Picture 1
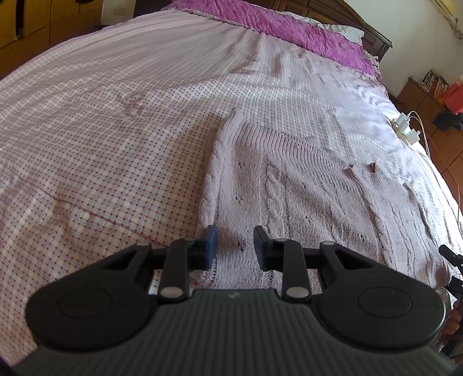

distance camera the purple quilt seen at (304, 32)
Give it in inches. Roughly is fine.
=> 49 inches
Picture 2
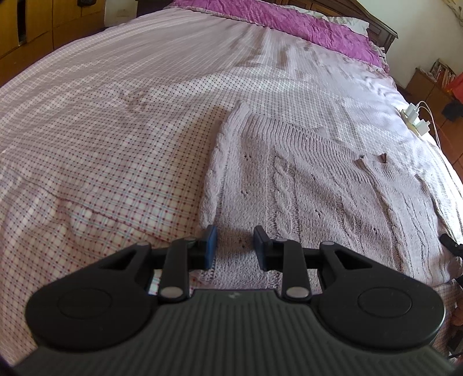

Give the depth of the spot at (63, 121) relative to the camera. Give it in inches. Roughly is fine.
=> 9 inches
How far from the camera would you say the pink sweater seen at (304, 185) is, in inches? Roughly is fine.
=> 9 inches
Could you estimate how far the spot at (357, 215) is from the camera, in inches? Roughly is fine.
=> 8 inches
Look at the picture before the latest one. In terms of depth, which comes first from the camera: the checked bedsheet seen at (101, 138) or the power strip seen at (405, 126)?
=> the checked bedsheet
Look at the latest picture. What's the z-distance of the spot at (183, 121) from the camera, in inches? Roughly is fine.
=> 11 inches
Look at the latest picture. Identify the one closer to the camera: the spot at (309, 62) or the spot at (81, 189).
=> the spot at (81, 189)
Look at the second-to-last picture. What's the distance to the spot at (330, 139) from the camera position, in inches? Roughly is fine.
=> 16 inches
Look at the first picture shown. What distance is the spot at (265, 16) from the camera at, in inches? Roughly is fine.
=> 45 inches
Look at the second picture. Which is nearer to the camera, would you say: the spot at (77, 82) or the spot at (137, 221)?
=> the spot at (137, 221)
